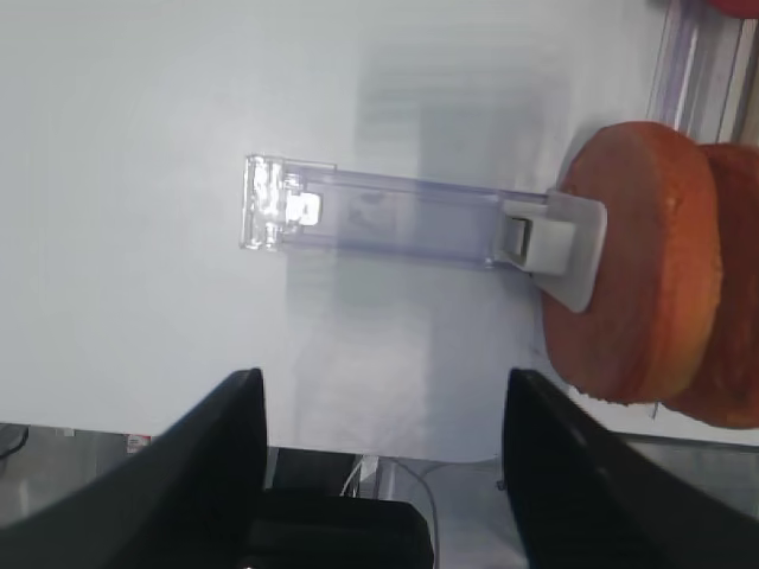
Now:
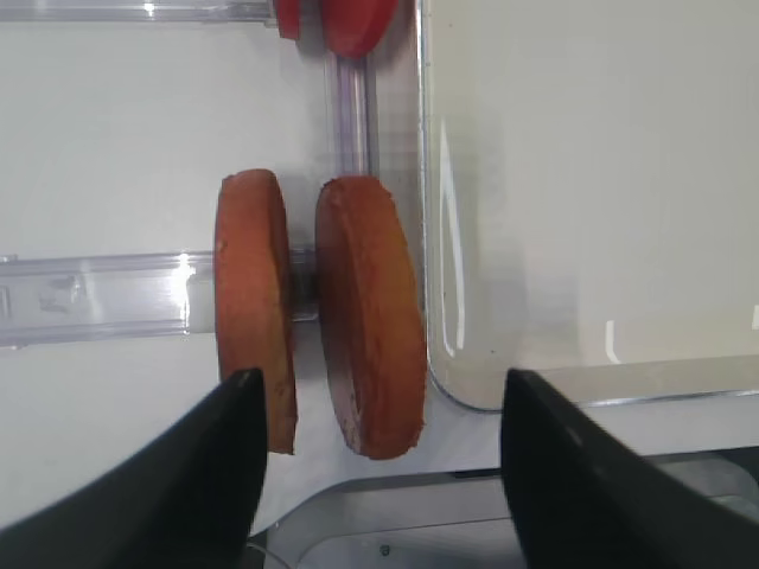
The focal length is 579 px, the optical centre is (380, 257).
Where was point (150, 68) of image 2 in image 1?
out of view
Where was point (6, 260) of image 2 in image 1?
[326, 168]
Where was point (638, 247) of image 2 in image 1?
out of view
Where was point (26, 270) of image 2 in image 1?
[343, 182]
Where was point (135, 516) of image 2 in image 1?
on the gripper
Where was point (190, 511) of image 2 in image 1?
on the gripper
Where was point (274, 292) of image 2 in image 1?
[720, 257]
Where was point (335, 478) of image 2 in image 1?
hidden
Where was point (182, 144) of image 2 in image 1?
[510, 79]
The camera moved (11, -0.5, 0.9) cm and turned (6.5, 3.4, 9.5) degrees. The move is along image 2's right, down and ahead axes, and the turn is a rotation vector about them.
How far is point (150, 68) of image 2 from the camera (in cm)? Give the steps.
Same point in image 1: out of view, so can't triangulate
Estimated depth ≈ 23.6 cm
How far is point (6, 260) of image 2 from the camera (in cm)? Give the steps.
Same point in image 1: (326, 168)
Lens distortion: small
Corrected for the turn = (326, 168) rotated by (-6.5, -3.4, -9.5) degrees = (283, 247)
Disparity in x = 283 − 6 = 277 px
Pixels from centre = 283 − 380 = -97 px
Depth = (focal length × move right − pixels from centre × move ahead) / disparity = (579 × 11 − (-97) × 0.9) / 277 = (6369 − (-87.3)) / 277 = 6456.3 / 277 = 23.3 cm
